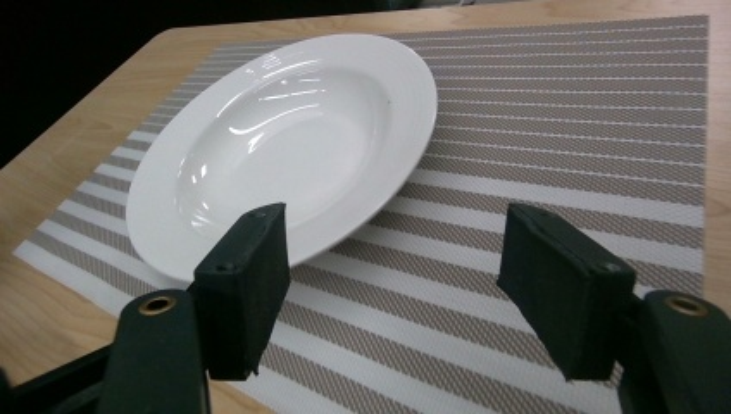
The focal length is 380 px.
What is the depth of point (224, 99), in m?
0.299
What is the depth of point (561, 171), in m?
0.199
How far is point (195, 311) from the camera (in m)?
0.065
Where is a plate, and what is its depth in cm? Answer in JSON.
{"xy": [302, 133], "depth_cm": 28.0}
